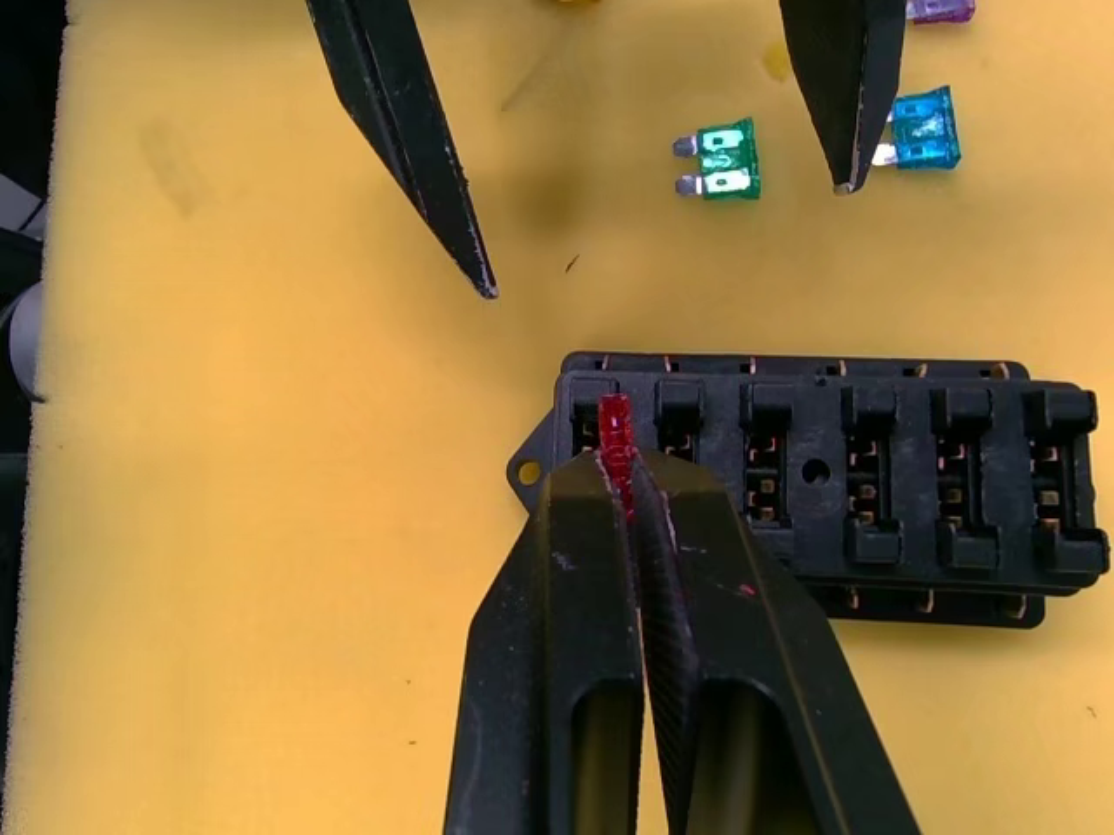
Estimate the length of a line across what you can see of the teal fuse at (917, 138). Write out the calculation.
Physical size ≈ 1.7 cm
Opposite edges: (917, 94), (917, 169)
Size in the image = 169 - 94 = 75 px
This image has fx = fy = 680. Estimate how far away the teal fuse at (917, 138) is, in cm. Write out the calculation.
Distance = focal length × physical size / size in the image = 680 × 1.7 / 75 = 15.4 cm
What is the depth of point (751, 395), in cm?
12.2
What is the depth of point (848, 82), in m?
0.113
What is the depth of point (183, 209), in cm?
16.6
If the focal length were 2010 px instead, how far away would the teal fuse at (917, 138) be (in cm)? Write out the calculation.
Distance = focal length × physical size / size in the image = 2010 × 1.7 / 75 = 45.6 cm
